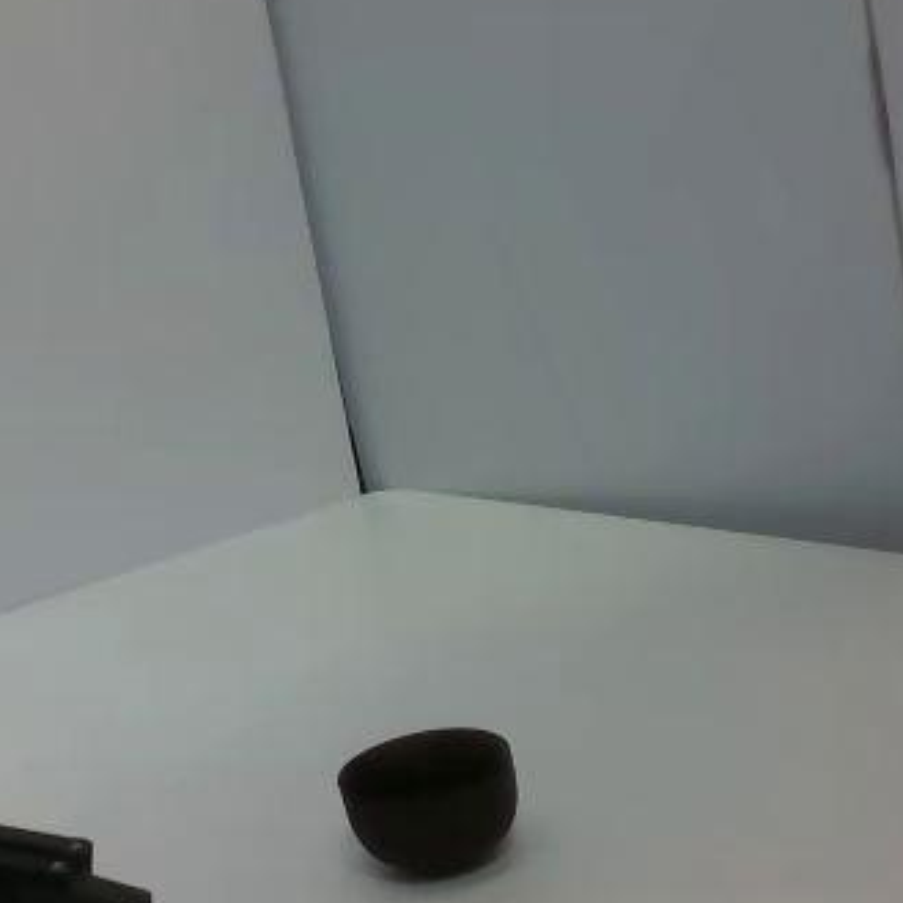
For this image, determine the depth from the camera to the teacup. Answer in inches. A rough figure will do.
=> 18 inches
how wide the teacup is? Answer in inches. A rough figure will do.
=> 2 inches
